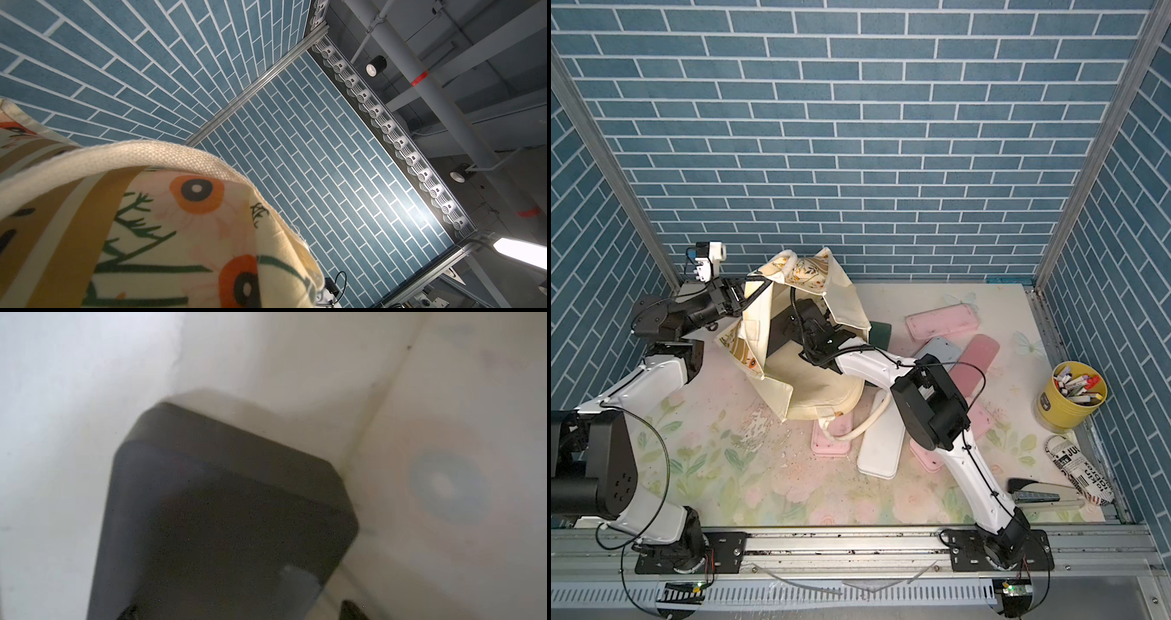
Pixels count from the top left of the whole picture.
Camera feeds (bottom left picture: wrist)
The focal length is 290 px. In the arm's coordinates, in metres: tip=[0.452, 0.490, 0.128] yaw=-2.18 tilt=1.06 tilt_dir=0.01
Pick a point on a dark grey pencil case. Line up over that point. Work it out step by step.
Dark grey pencil case: pixel (217, 515)
Where the gripper would land: (234, 613)
Offset right in the image ~ 0.012 m (measured in the arm's xy plane; from this camera angle, the point appears left of the landing spot)
Offset up in the image ~ 0.027 m
Image right, in the arm's axes = (cos(yaw), sin(yaw)) = (cos(-2.18), sin(-2.18)) = (-0.572, -0.820)
Image up, in the arm's axes = (-sin(yaw), cos(yaw)) = (0.820, -0.572)
Move = offset right * image right + offset up * image up = 0.012 * (-0.572, -0.820) + 0.027 * (0.820, -0.572) = (0.015, -0.025) m
Target = tip + move = (0.452, 0.490) + (0.015, -0.025) = (0.467, 0.465) m
Distance to move = sqrt(0.015**2 + (-0.025)**2) = 0.029 m
Lined up already (within 0.02 m)? 0.029 >= 0.02, so no
